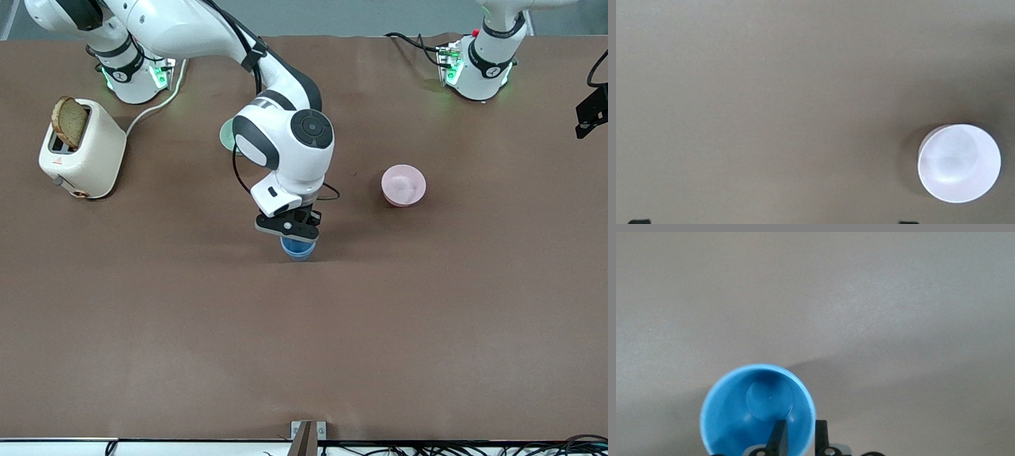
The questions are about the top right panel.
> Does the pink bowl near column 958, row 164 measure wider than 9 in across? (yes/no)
no
